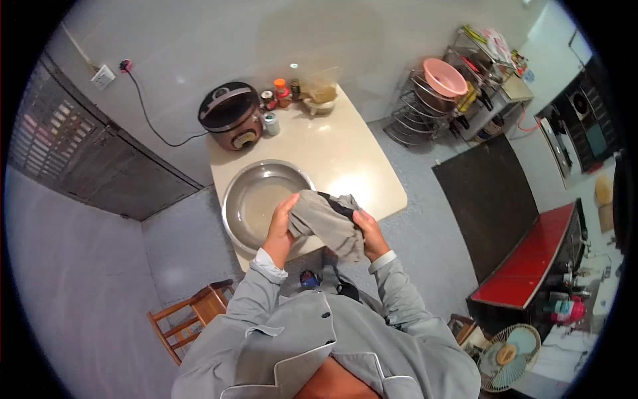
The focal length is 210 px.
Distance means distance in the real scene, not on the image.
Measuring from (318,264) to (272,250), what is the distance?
40.46 inches

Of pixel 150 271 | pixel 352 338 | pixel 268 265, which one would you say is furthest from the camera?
pixel 150 271

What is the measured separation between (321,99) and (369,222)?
679 millimetres

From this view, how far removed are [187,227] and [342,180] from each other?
130.4 cm

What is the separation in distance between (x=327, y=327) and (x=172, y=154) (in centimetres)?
137.4

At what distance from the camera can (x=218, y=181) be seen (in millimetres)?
886

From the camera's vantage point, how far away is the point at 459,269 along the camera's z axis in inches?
53.71

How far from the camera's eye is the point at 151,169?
1.01m

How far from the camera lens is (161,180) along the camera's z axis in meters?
1.15

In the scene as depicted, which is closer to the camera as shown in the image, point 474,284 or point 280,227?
point 280,227

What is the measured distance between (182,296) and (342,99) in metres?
1.85

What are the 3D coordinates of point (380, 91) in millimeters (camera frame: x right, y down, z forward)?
(472, -819, 1319)

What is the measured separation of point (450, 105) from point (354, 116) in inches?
34.26

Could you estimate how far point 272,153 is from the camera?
90.7cm

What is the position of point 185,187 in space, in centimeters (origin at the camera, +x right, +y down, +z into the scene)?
(-105.5, -11.3, 138.8)

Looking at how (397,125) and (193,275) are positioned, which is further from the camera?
(397,125)

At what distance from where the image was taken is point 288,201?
0.47 meters

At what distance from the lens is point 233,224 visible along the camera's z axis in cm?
76.9

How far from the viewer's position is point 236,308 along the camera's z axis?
362mm

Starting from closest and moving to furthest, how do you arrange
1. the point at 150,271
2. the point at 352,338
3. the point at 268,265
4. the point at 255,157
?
the point at 352,338, the point at 268,265, the point at 255,157, the point at 150,271

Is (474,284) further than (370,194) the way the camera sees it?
Yes

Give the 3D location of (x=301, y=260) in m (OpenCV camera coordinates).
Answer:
(-0.125, 0.453, 1.537)

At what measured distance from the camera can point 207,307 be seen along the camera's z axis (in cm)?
101.1
